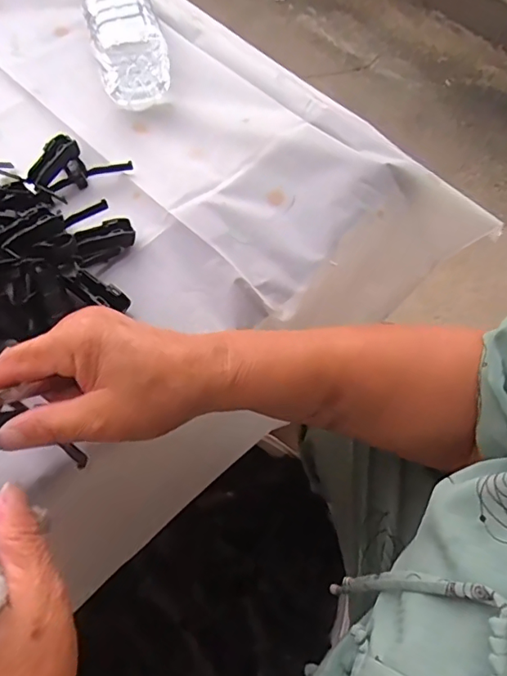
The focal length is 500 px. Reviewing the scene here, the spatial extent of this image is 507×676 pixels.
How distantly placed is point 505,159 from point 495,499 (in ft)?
3.906

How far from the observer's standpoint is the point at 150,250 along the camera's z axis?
14.85 inches

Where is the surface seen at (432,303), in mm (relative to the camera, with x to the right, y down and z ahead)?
(360, -69, 999)

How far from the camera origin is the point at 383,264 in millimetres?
399

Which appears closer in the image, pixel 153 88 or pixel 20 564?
pixel 20 564

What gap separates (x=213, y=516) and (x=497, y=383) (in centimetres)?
29.4

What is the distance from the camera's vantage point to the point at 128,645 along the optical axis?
399 millimetres

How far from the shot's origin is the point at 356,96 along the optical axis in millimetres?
1361

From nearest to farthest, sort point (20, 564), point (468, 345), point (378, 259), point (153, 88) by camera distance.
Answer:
point (20, 564)
point (468, 345)
point (378, 259)
point (153, 88)

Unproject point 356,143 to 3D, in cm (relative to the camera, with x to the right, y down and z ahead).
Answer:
(8.8, -16.7, 42.6)

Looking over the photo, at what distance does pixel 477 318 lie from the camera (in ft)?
3.270

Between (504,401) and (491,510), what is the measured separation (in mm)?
65

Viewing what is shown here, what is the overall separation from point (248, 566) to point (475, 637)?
275mm

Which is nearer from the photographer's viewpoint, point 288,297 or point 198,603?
point 288,297

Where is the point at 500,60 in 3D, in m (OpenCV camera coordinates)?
(0.706, -0.797, 1.421)

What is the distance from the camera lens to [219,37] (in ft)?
1.640

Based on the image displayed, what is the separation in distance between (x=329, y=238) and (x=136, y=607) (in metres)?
0.337

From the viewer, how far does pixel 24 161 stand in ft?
1.326

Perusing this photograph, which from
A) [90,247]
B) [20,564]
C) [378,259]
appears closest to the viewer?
[20,564]

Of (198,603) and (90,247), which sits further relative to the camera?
(198,603)

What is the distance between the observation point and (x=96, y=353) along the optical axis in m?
0.243

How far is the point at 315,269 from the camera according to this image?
1.220ft

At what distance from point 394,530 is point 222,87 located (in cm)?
40.8
